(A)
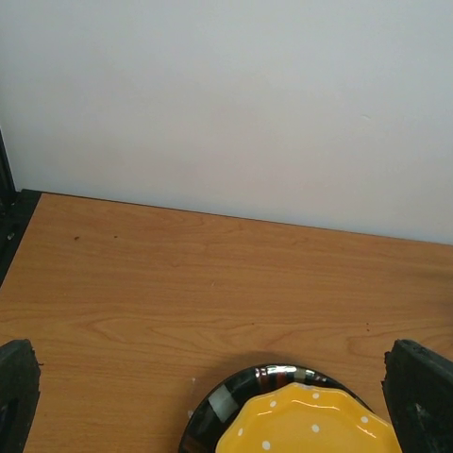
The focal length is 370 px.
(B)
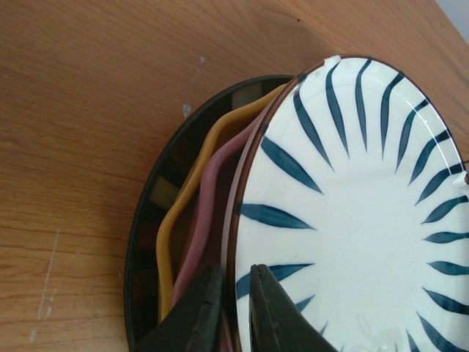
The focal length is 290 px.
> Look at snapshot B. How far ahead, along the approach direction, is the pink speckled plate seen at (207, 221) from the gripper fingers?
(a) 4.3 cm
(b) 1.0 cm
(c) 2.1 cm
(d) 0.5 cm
(c) 2.1 cm
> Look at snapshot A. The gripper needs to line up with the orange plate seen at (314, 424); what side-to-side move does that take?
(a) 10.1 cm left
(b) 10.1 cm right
(b) 10.1 cm right
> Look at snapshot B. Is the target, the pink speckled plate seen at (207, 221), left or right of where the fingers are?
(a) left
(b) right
(a) left
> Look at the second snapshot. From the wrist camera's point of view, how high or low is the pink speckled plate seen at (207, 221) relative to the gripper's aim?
1.0 cm up
